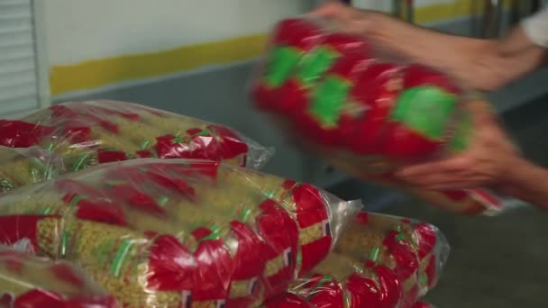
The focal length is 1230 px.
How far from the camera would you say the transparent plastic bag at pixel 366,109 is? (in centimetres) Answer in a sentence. The distance between the lens and the transparent plastic bag at pixel 366,109 is 186.1 cm.
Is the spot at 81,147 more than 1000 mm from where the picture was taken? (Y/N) Y
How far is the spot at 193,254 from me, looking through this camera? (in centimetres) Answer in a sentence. Seen from the camera, the spot at 193,254 lies at a depth of 181.2 cm.
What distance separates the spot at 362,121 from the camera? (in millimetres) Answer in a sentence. The range from the camera to the spot at 362,121 is 1860 mm.
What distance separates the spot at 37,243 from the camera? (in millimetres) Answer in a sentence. The spot at 37,243 has a depth from the camera of 1836 mm.
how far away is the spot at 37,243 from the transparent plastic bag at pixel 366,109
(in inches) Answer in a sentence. The distance of the transparent plastic bag at pixel 366,109 from the spot at 37,243 is about 20.9 in.
